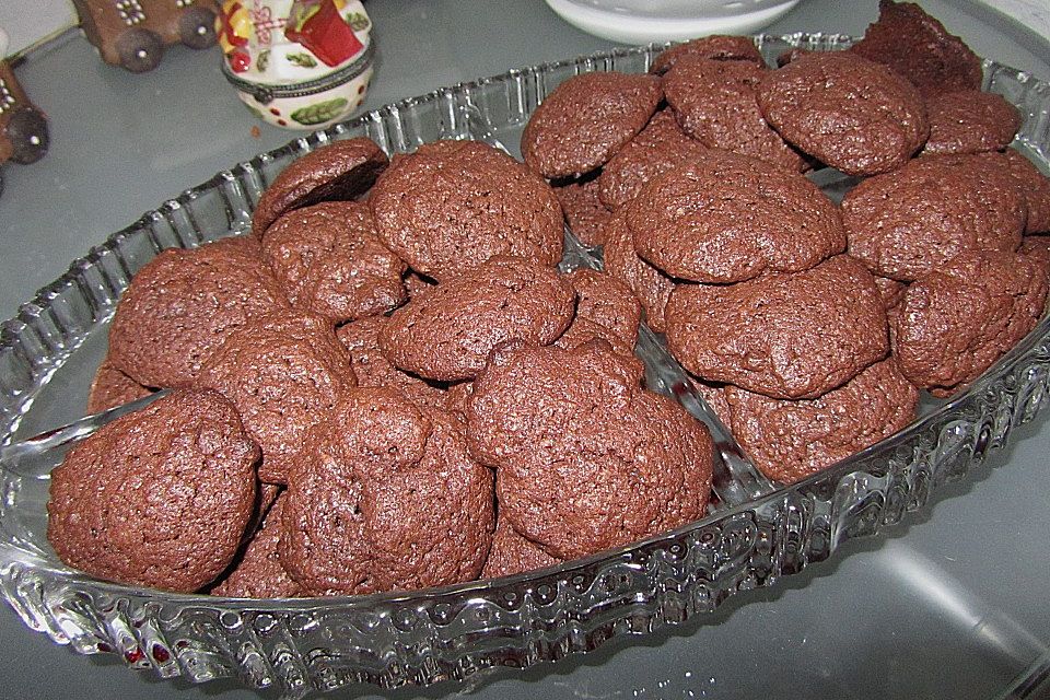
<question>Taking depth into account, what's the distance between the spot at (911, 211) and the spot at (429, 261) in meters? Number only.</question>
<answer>0.145</answer>
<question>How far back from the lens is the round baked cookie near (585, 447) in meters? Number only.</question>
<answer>0.329</answer>
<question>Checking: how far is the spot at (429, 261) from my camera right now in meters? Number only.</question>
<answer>0.381</answer>
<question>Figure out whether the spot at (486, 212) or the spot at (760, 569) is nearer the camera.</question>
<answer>spot at (760, 569)</answer>
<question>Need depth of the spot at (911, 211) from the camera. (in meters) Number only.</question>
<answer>0.376</answer>
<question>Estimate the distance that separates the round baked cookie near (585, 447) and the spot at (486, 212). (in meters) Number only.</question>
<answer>0.093</answer>
